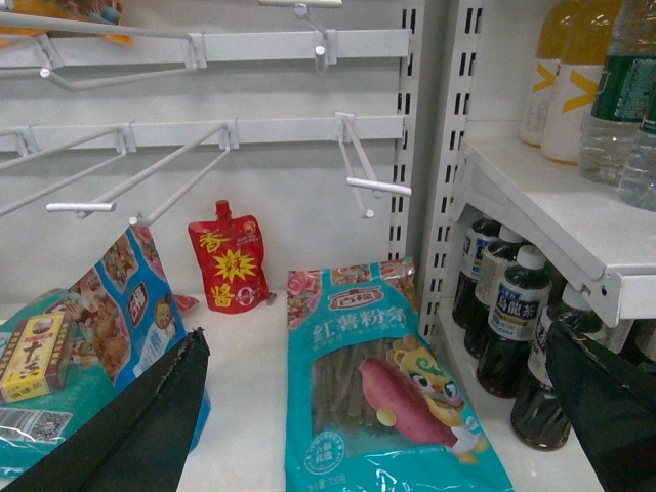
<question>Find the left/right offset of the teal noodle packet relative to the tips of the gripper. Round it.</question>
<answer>4 cm to the right</answer>
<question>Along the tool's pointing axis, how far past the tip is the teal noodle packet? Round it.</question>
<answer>24 cm</answer>
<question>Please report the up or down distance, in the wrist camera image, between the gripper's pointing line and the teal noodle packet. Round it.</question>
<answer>27 cm down</answer>
